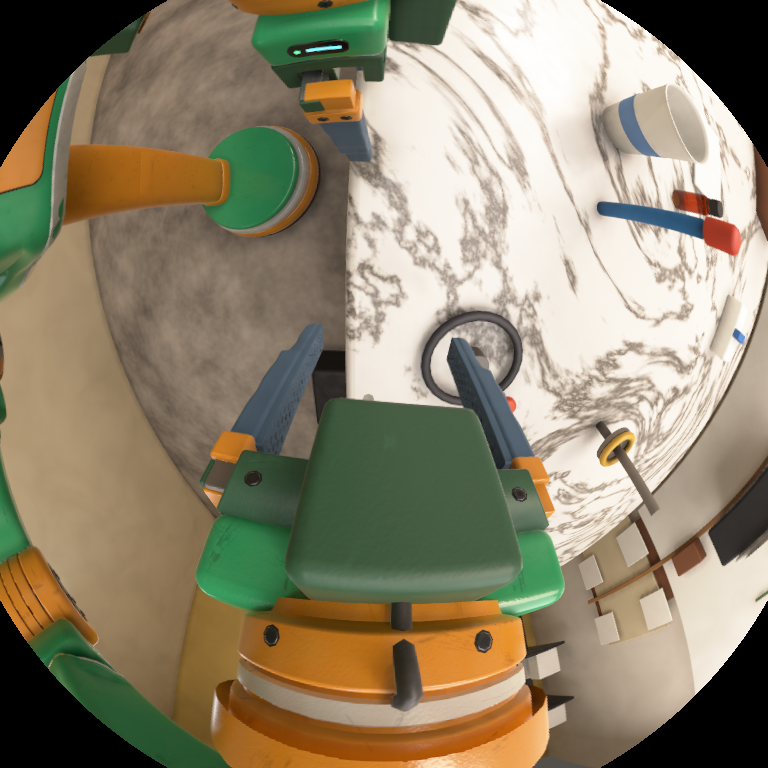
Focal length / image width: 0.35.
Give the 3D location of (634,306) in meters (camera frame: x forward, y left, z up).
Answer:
(0.219, -0.317, 0.098)

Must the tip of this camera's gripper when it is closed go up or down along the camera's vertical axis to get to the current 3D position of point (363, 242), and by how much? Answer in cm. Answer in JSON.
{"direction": "up", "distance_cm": 9.2}

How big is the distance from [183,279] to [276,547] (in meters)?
1.321

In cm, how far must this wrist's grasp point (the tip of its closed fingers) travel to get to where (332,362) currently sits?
88.2

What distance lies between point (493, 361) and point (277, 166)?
791mm

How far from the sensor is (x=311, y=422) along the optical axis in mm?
1360

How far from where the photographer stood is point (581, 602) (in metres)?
1.061

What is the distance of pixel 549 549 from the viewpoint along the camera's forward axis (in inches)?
1.76

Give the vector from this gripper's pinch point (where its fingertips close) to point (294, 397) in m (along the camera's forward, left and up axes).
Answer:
(-0.055, 0.041, -0.033)

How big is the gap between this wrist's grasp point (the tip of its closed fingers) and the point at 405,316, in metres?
0.084

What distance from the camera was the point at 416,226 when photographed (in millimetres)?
193

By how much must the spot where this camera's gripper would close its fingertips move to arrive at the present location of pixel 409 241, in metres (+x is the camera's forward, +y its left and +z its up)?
(0.034, -0.020, 0.093)

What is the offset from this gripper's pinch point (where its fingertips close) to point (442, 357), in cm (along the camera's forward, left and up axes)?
(9.9, -5.8, 0.0)

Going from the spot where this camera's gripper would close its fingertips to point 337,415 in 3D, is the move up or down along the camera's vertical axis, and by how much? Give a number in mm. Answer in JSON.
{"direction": "down", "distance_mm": 32}

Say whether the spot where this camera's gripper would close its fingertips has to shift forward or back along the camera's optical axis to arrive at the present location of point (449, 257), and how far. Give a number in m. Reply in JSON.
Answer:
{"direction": "forward", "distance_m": 0.042}

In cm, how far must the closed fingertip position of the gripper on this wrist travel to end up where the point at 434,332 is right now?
8.6

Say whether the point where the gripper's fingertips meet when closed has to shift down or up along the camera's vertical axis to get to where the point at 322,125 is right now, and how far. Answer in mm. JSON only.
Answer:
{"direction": "up", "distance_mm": 88}

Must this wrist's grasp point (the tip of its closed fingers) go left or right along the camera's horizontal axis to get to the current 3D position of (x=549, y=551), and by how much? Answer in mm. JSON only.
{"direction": "right", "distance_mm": 36}

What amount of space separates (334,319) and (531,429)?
2.897ft

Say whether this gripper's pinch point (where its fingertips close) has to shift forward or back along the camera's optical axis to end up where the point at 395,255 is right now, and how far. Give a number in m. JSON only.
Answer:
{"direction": "forward", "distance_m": 0.041}
